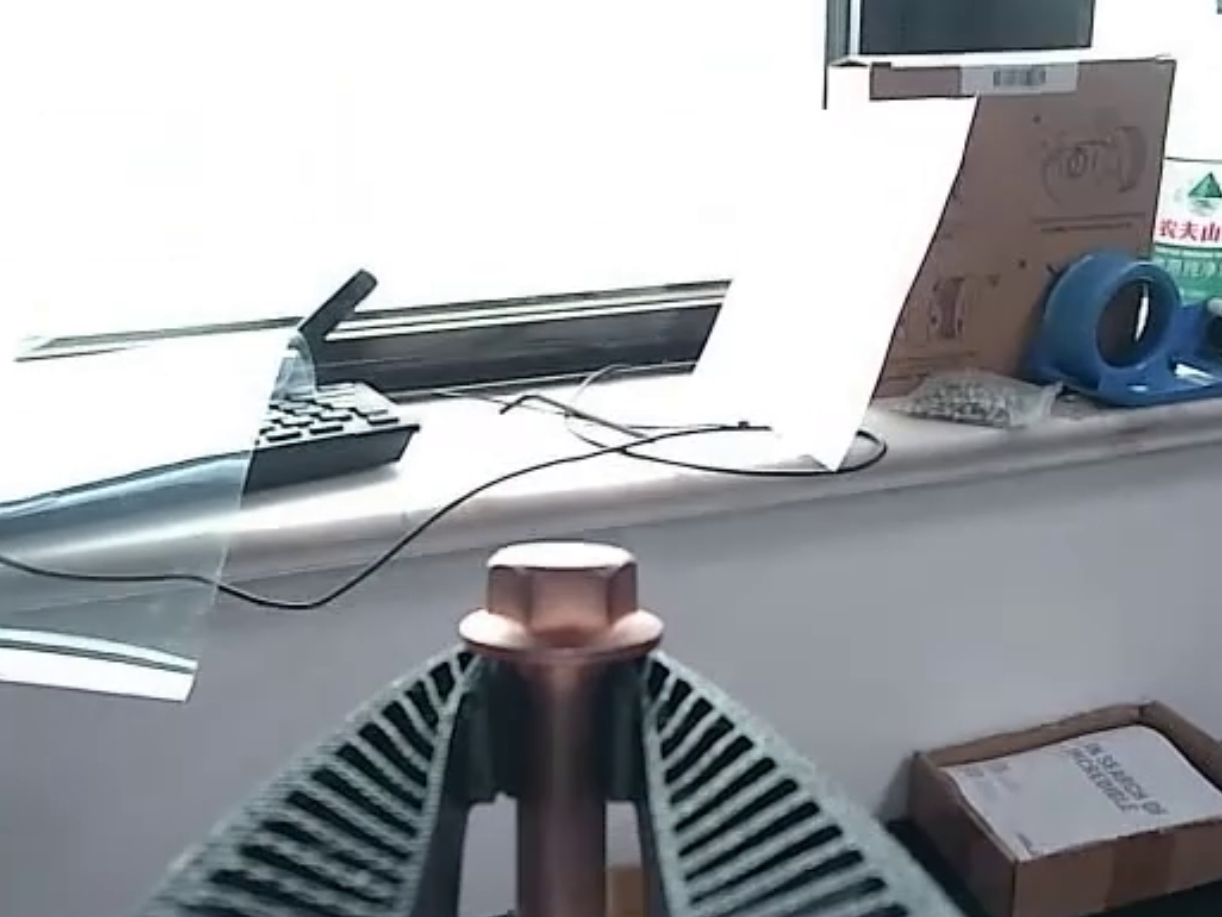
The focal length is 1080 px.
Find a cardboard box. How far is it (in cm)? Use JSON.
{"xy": [1106, 872], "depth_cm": 69.9}
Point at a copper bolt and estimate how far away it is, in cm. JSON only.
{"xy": [560, 615], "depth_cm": 12.5}
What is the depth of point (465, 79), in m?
0.80
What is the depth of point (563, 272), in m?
0.85
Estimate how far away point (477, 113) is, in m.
0.81
